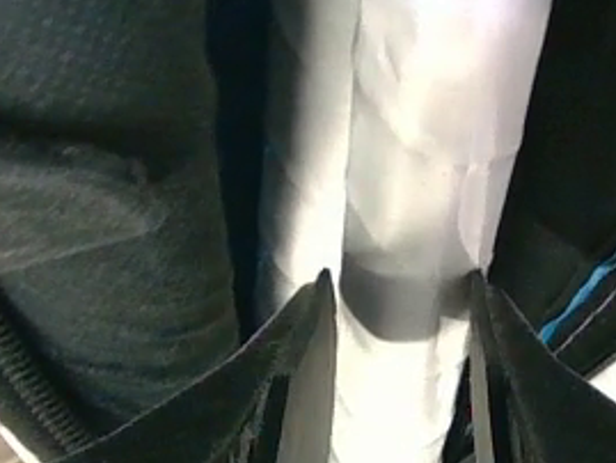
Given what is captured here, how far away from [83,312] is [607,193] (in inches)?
3.35

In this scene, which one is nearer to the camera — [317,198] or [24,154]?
[24,154]

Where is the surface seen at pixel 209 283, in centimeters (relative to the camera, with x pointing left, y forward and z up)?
(1.3, 12.7, -0.7)

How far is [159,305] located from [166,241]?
0.60 inches

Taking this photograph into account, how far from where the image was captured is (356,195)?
139 millimetres

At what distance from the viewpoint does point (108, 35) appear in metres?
0.09

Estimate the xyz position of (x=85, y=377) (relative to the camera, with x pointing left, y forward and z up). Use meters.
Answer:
(0.032, 0.137, -0.021)

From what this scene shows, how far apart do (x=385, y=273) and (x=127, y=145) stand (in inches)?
2.26

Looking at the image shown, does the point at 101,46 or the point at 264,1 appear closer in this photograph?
the point at 101,46

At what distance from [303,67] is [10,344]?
0.194 feet

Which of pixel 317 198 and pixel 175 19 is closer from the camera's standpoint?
pixel 175 19

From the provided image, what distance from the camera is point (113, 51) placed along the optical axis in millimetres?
89

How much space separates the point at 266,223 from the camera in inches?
7.03

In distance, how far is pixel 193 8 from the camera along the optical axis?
96mm

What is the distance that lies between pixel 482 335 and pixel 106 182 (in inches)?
2.08

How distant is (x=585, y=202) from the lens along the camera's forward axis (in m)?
0.15

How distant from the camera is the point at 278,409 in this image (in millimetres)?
96

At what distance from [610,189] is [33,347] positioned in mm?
93

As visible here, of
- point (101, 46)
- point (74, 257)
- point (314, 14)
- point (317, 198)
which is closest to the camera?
point (101, 46)

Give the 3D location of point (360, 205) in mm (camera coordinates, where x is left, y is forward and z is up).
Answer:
(-8, 139, 4)

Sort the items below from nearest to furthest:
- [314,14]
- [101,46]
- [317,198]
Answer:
[101,46] → [314,14] → [317,198]

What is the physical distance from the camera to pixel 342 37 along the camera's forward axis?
13.7 centimetres

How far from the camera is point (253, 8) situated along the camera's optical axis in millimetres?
147
